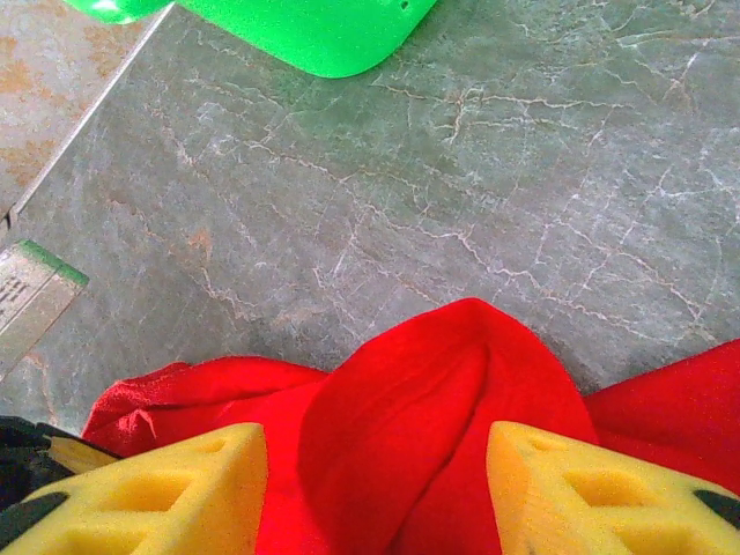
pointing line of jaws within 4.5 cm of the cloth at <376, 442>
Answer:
yes
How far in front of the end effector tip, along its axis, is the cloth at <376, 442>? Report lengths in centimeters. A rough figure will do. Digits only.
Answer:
2
